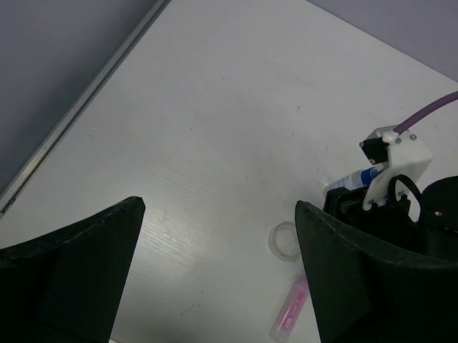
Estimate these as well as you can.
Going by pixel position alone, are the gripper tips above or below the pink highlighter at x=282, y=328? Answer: above
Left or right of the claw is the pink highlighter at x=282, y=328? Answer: right
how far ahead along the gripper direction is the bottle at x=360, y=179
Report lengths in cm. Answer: 15.0
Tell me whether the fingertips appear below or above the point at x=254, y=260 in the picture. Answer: above
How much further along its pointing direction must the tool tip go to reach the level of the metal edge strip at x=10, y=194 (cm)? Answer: 12.5
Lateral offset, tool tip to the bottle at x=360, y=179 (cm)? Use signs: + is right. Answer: 17.8
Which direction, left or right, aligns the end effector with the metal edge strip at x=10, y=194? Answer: left
